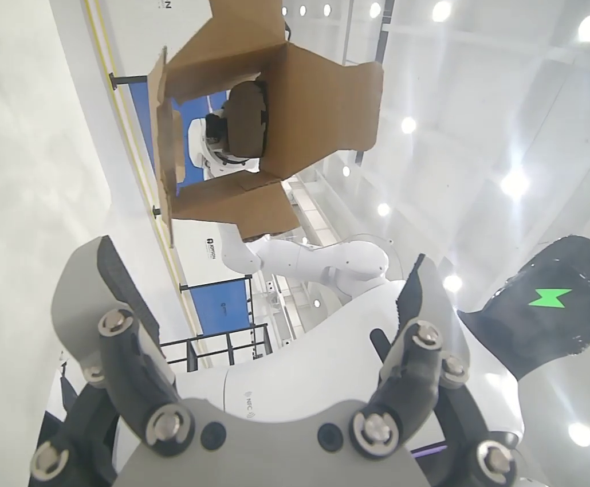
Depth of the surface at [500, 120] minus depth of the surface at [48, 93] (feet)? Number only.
10.5
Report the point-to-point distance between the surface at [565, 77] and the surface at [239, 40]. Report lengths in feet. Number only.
14.9
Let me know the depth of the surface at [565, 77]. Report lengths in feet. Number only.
9.8
